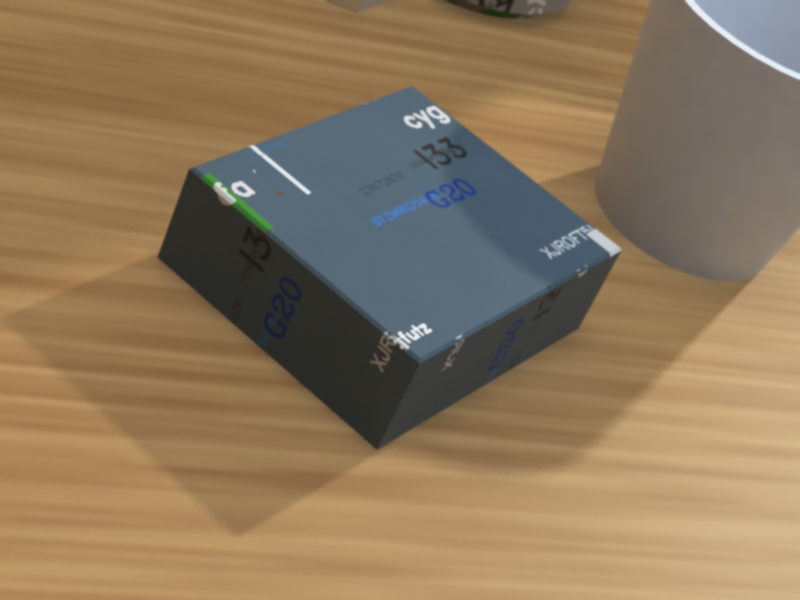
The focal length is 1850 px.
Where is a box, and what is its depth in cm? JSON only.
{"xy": [386, 259], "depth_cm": 44.2}
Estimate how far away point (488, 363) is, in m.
0.457
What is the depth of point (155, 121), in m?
0.505
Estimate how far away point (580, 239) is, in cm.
47.9
